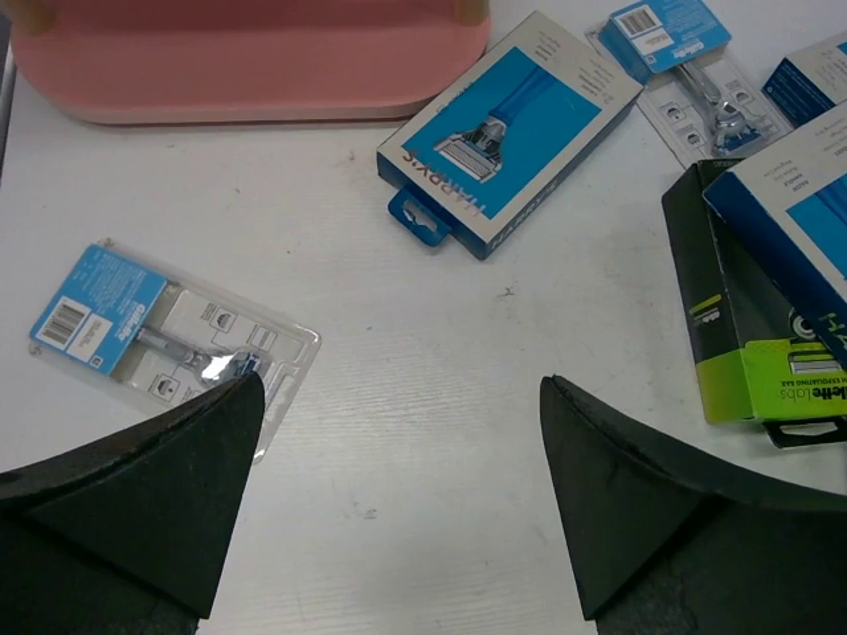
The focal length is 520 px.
Measure how far the pink board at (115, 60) is from the gripper's fingertips.
Answer: Approximately 0.429 m
How far away from the viewer does the blue razor box at (781, 199) sit?
Answer: Approximately 0.318 m
How far apart sideways are the gripper tips and the blue razor box at (781, 199), and in what direction?
Answer: Right 0.225 m
